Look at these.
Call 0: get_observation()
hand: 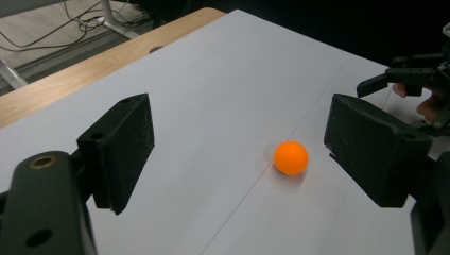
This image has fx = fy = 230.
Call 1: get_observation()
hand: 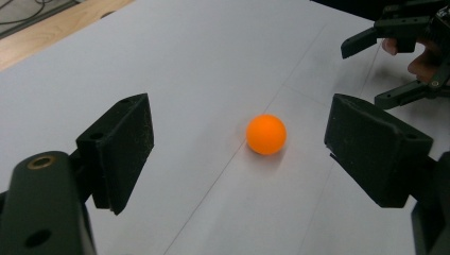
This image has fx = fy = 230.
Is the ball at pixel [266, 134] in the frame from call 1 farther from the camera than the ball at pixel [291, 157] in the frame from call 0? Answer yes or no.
No
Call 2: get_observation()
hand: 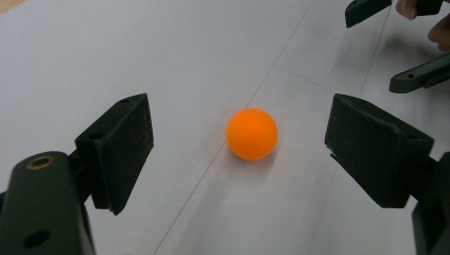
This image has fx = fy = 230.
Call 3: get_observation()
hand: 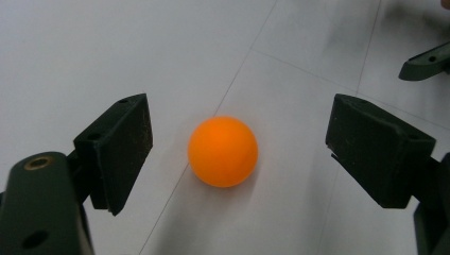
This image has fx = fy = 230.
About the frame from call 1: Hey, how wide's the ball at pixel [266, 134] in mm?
Approximately 40 millimetres
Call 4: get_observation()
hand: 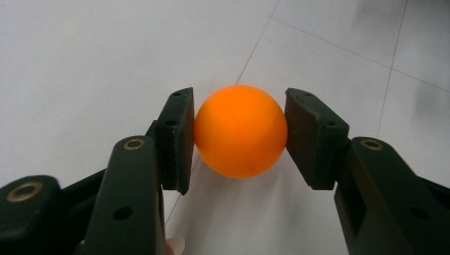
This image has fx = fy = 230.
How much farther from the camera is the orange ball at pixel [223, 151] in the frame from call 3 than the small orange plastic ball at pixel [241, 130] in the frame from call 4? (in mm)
27 millimetres
